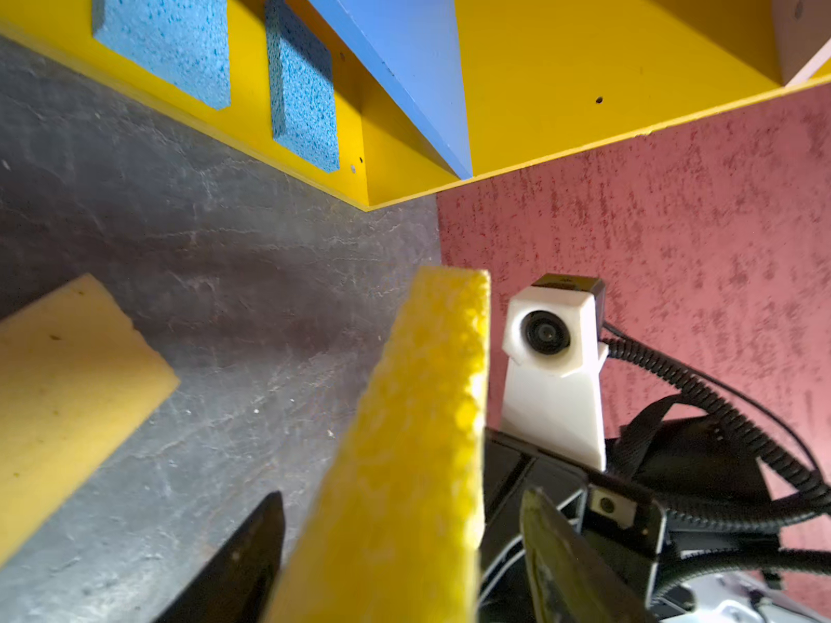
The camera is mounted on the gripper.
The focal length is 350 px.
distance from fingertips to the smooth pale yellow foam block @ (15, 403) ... 17 centimetres
